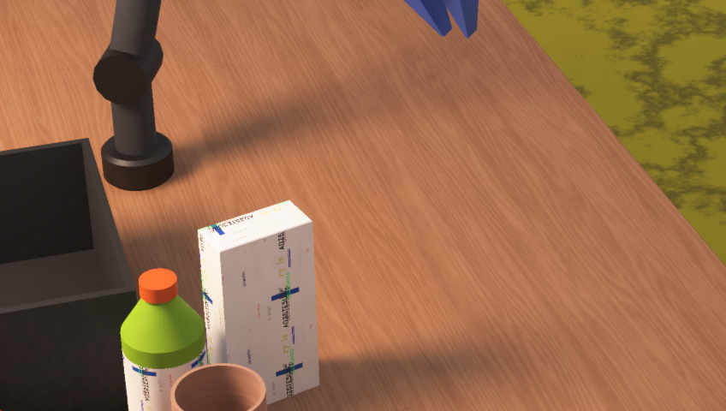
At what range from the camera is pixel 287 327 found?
1.57m

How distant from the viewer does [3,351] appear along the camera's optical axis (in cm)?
153.3

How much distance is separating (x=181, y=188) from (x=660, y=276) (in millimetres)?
489

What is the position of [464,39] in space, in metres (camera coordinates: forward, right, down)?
(2.164, 0.116, -0.189)

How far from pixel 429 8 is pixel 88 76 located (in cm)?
50.4

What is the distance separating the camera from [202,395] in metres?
1.50

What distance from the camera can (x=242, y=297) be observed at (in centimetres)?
153.0

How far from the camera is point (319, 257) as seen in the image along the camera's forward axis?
1790mm

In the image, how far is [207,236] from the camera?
1.51 m

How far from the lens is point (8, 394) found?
5.105 feet

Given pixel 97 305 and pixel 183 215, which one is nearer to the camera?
pixel 97 305

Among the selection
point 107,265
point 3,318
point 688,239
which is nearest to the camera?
point 3,318

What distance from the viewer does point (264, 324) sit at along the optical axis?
155.6 centimetres

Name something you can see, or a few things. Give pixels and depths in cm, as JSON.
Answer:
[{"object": "box", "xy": [263, 297], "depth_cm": 154.2}]

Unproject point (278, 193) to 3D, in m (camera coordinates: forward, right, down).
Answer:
(1.889, -0.084, -0.012)

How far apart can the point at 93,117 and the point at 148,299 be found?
58.6cm

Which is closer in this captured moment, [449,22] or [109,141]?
[449,22]

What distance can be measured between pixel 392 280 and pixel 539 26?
2.38 meters
